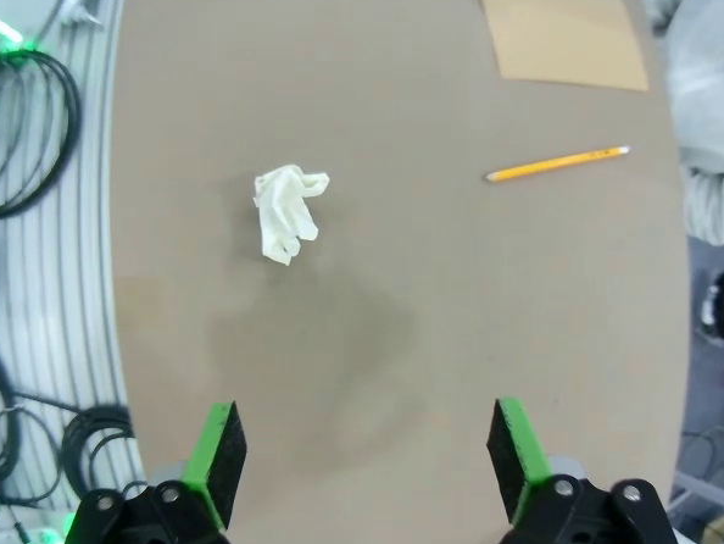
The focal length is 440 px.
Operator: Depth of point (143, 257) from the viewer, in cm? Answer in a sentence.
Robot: Point (143, 257) is at a depth of 33 centimetres.
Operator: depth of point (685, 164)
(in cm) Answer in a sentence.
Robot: The z-distance from the camera to point (685, 164) is 48 centimetres.
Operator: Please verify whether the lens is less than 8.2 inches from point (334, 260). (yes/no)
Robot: No.
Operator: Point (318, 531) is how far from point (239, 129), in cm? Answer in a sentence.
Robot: Measured in 3D, the distance from point (239, 129) to point (318, 531) is 36 centimetres.
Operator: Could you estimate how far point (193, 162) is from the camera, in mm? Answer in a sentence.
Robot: From where the picture was taken, point (193, 162) is about 334 millimetres away.
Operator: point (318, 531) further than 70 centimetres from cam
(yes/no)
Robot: No.
